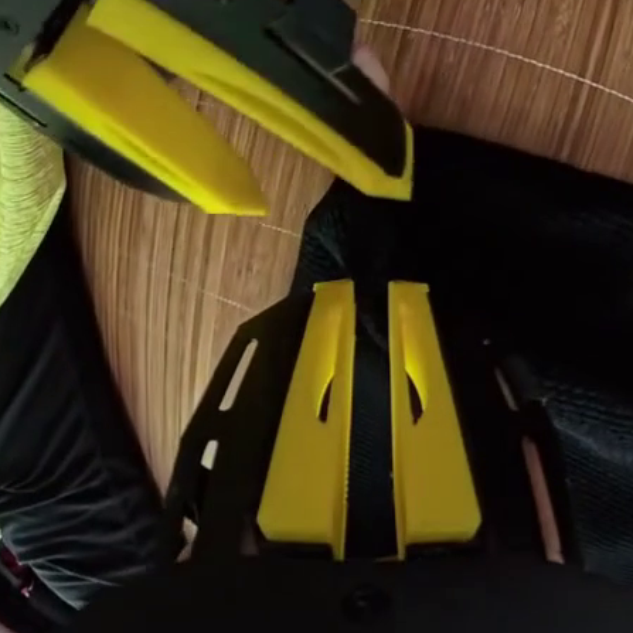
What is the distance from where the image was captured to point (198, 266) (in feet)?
0.95

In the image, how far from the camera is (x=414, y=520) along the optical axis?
6.1 centimetres

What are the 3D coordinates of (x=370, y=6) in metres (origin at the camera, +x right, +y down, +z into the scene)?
(0.022, -0.159, 0.166)

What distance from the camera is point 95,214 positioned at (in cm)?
32.1

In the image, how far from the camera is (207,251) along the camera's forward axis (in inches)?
11.05

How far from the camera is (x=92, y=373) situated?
0.38 meters

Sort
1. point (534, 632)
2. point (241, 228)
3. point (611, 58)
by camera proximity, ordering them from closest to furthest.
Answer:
1. point (534, 632)
2. point (611, 58)
3. point (241, 228)

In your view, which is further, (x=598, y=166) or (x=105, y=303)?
(x=105, y=303)

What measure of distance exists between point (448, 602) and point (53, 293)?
0.41 metres

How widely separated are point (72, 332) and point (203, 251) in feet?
0.62

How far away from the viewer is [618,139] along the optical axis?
143mm

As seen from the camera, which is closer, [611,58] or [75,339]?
[611,58]

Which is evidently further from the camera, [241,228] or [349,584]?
[241,228]

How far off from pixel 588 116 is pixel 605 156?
2.1 cm

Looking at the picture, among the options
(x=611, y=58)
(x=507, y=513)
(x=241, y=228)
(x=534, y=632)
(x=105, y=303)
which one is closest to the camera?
(x=534, y=632)

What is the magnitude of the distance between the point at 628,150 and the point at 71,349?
1.528ft

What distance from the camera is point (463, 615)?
0.139 ft

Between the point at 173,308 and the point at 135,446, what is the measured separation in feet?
0.67

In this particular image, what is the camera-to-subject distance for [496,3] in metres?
0.14

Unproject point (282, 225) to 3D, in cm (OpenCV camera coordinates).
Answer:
(-2.2, -5.7, 24.8)

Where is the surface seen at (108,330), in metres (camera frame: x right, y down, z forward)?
(-0.205, 0.014, 0.366)

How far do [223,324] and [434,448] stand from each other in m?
0.25

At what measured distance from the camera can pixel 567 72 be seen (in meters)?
0.14
